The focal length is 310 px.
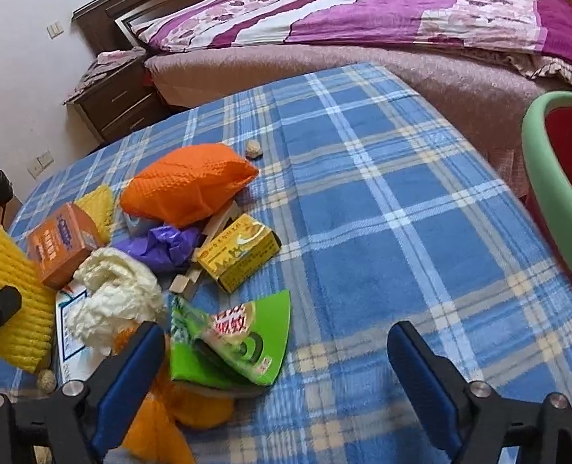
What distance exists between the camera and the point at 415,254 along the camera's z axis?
0.159 meters

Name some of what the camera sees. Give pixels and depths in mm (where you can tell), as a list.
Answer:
- yellow box (240, 258): 167 mm
- bed (375, 20): 640 mm
- purple wrapper (171, 243): 173 mm
- orange foam net (192, 187)
- orange box (62, 243): 179 mm
- green wrapper (232, 340)

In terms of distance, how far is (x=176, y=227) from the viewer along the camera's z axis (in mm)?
190

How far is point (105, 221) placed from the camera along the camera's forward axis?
0.793 ft

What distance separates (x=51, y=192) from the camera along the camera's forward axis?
362 millimetres

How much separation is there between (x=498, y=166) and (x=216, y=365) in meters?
0.660

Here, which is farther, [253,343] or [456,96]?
[456,96]

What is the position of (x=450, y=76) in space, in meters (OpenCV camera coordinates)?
(0.335, -0.317, 0.515)

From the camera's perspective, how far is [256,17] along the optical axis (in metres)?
1.166

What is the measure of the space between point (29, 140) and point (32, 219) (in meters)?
1.637

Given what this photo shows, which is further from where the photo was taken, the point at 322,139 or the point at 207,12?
the point at 207,12

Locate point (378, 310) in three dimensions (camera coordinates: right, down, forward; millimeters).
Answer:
(45, 38, 144)

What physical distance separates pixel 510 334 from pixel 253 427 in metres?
0.128

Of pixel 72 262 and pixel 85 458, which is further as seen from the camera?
pixel 72 262

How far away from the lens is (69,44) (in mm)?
1273

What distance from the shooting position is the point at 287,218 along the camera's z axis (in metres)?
0.201

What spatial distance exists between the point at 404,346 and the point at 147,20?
212.2cm

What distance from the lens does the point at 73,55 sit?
51.87 inches
